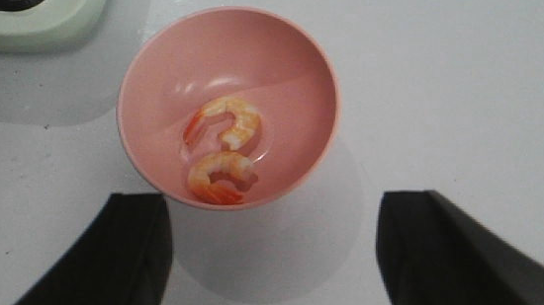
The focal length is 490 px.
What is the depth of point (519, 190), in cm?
33.1
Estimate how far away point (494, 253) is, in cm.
8.2
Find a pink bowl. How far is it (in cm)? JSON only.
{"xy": [247, 53], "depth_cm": 34.5}
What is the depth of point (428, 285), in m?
0.084
